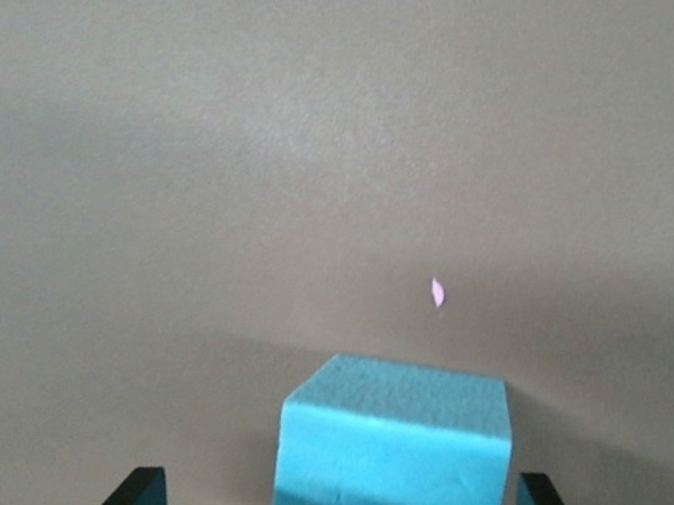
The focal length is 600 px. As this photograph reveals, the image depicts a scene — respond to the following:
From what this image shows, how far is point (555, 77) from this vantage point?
187mm

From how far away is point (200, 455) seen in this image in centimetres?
22.5

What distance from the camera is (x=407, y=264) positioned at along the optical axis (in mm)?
202

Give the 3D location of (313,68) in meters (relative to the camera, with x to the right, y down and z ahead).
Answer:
(-0.007, -0.062, 0.205)

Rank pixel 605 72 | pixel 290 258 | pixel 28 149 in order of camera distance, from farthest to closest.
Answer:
pixel 28 149
pixel 290 258
pixel 605 72

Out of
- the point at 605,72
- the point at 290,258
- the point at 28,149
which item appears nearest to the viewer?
the point at 605,72

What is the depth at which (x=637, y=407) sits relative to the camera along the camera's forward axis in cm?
18.7

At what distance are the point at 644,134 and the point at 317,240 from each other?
4.41 inches

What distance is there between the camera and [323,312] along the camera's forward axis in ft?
0.690

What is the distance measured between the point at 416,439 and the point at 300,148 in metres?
0.108

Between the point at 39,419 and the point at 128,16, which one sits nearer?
the point at 128,16

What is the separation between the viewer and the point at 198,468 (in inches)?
8.88

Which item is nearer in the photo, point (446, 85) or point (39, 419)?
point (446, 85)

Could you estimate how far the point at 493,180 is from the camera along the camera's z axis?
194mm

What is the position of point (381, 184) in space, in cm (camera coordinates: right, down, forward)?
(1.5, -2.3, 20.3)

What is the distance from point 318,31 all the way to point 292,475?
5.59 inches

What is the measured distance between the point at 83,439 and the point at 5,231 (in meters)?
0.086

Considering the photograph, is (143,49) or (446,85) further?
(143,49)

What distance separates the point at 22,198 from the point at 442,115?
161mm

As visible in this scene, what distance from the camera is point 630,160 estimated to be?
0.602ft

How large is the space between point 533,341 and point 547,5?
0.109m

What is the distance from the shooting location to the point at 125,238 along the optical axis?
0.741 ft

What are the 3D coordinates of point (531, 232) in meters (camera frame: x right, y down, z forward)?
(0.064, -0.007, 0.192)
